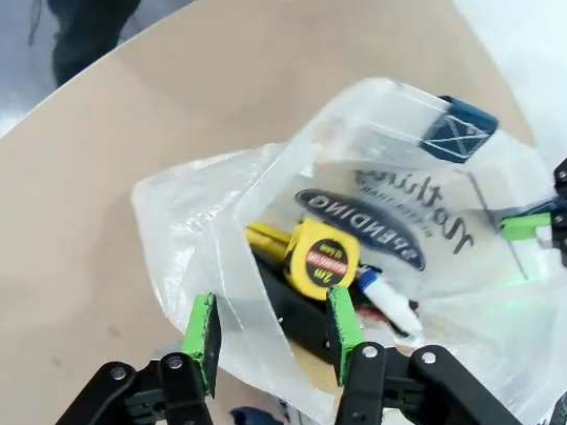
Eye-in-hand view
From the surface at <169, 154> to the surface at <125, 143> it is 0.042 meters.
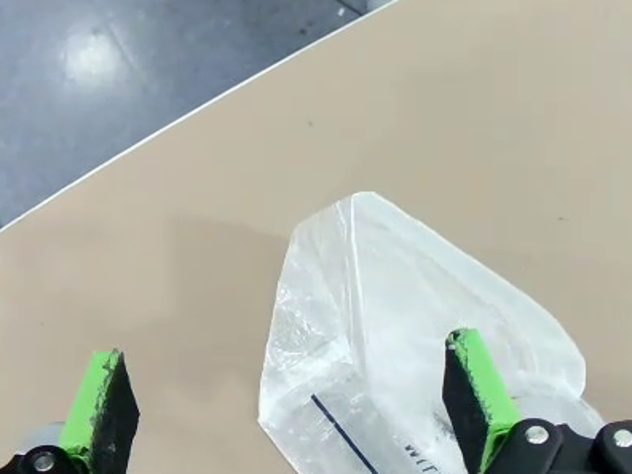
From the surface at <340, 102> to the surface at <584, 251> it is 0.226 meters.
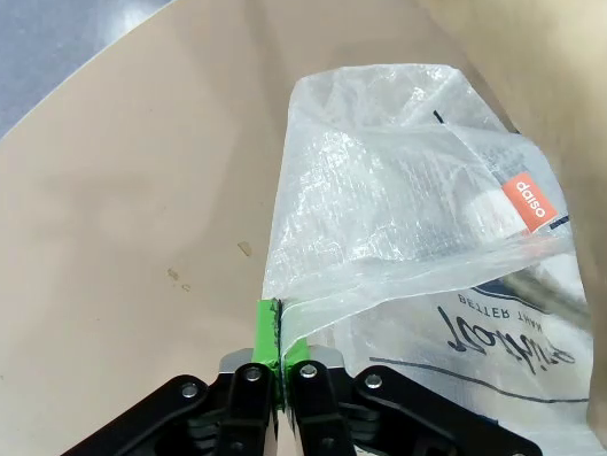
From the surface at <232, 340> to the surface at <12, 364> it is 0.199 meters.
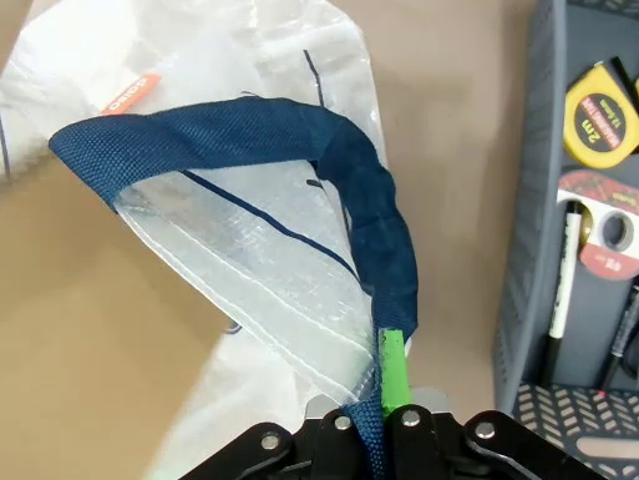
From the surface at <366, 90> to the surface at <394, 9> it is 0.070 meters.
